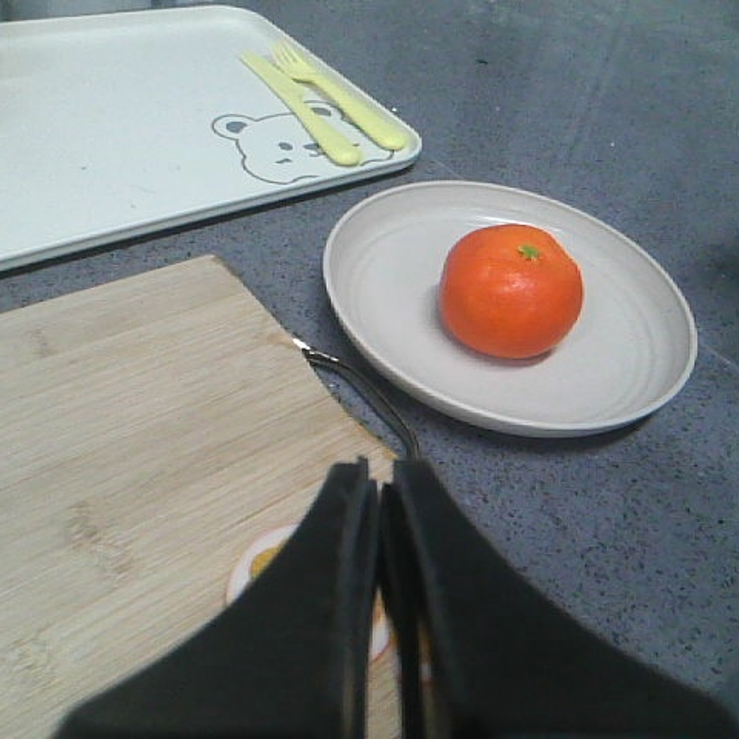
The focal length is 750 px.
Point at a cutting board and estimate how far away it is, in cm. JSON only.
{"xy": [94, 445], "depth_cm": 29.5}
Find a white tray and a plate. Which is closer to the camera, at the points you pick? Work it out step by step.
White tray: at (77, 142), depth ≈ 46.9 cm
Plate: at (625, 357), depth ≈ 40.6 cm
Comparison: 40.6 < 46.9
Closer: plate
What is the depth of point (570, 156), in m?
0.58
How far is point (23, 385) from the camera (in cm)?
31.0
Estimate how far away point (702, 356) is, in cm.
42.6
